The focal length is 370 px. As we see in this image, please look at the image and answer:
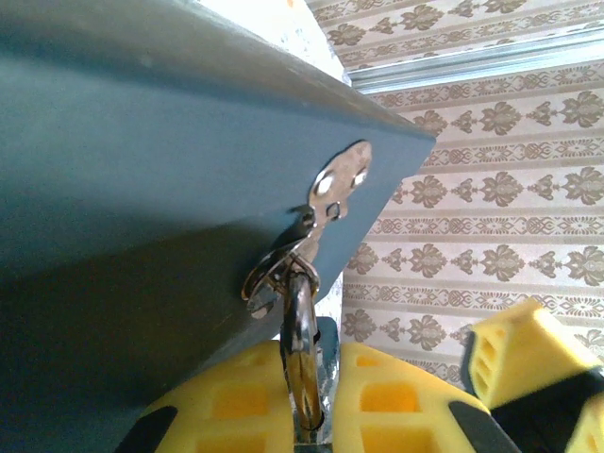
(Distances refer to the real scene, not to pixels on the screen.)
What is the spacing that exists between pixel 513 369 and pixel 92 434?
162mm

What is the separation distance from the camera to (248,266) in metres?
0.076

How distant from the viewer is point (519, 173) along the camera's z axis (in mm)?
686

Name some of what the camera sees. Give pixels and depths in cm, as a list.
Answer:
- dark blue rectangular metal tin (142, 189): 4.4 cm
- tiny brass-coloured padlock (300, 363): 6.4 cm

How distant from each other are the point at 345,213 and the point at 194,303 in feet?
0.158

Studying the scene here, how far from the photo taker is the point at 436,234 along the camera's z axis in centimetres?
73.2

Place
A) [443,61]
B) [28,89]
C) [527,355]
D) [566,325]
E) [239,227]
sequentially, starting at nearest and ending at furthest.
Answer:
[28,89] < [239,227] < [527,355] < [566,325] < [443,61]

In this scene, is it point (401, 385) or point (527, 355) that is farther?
point (527, 355)

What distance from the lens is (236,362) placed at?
80 mm

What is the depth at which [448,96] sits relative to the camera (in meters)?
0.758

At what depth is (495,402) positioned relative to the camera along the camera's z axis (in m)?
0.171

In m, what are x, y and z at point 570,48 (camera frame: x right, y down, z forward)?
(0.484, -0.326, 0.665)

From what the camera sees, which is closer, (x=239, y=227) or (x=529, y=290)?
(x=239, y=227)

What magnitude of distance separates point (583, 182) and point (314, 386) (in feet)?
2.518

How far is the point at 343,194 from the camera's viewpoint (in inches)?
3.64

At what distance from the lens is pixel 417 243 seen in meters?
0.744

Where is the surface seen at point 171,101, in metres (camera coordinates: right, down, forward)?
(-0.015, -0.014, 0.041)

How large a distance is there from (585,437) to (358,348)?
0.290 ft
